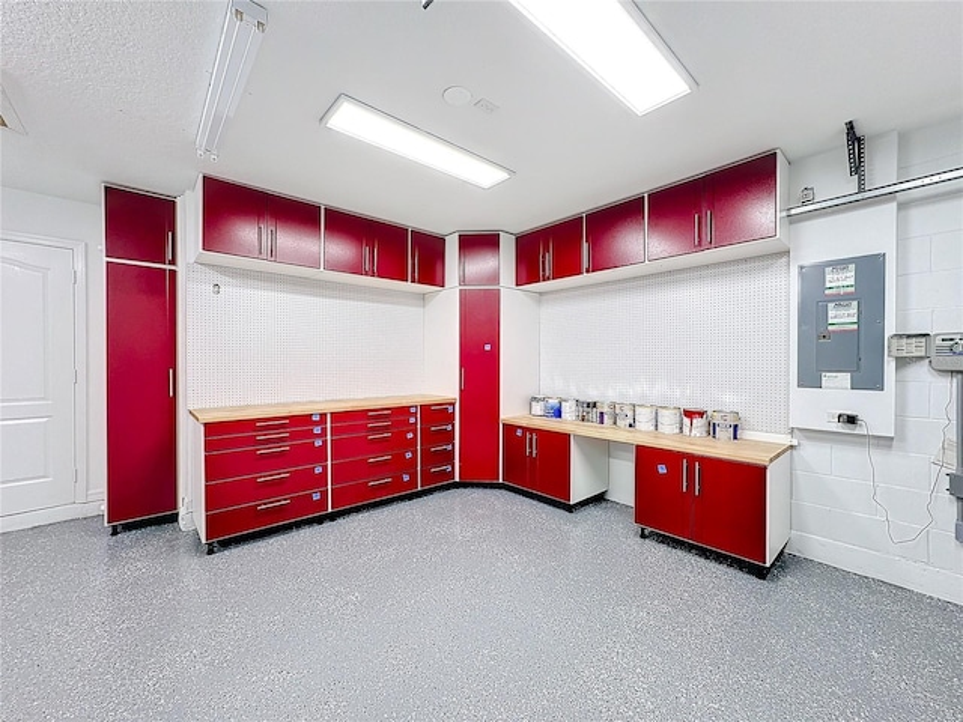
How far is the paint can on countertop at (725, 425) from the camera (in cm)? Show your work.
Opposite edges: (725, 410), (725, 439)
Actual span ≈ 22.2 cm
Apparent span = 439 − 410 = 29 px
Focal length ≈ 420 px
Depth = focal length × actual span / apparent span = 420 × 22.2 / 29 = 321.5 cm
